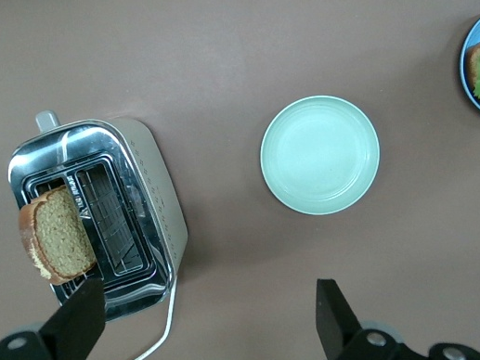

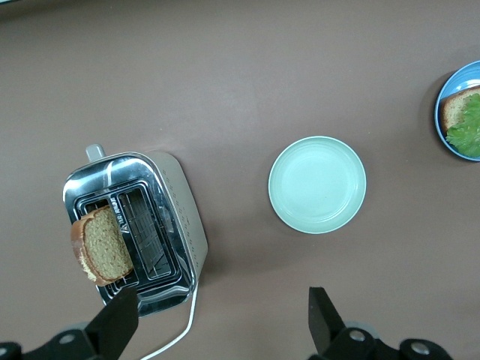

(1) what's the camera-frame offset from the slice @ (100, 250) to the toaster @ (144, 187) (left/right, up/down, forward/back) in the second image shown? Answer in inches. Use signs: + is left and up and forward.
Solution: [-2.2, +3.5, +0.7]
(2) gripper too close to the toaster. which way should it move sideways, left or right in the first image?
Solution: right
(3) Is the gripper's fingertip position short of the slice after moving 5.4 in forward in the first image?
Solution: yes
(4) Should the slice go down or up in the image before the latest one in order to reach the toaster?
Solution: up
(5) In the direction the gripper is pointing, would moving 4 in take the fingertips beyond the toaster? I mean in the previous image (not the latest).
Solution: no
